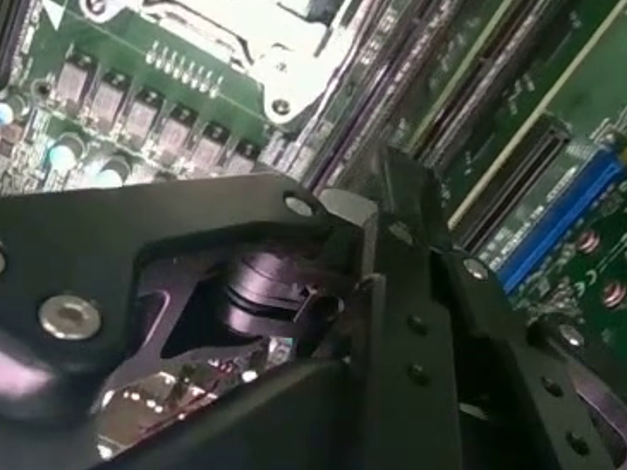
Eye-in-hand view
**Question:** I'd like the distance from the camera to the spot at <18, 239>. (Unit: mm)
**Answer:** approx. 81 millimetres

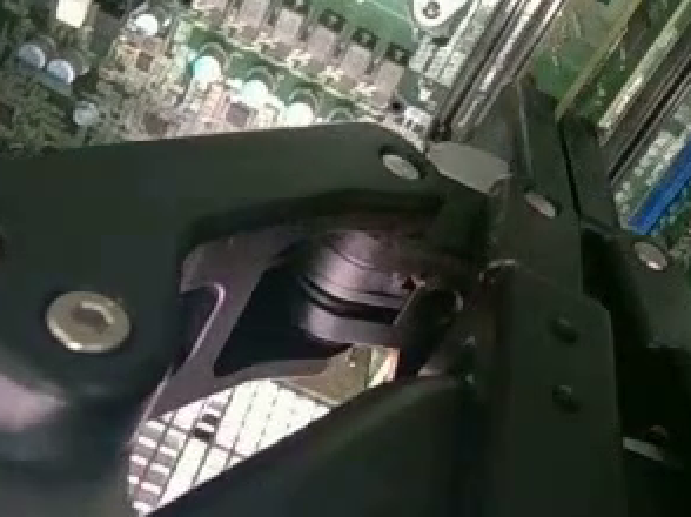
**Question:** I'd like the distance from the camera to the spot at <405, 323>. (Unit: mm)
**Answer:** approx. 118 millimetres

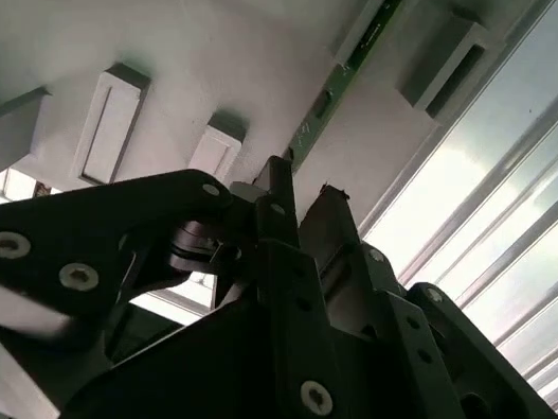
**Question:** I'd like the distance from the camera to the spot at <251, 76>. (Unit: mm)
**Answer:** approx. 181 millimetres

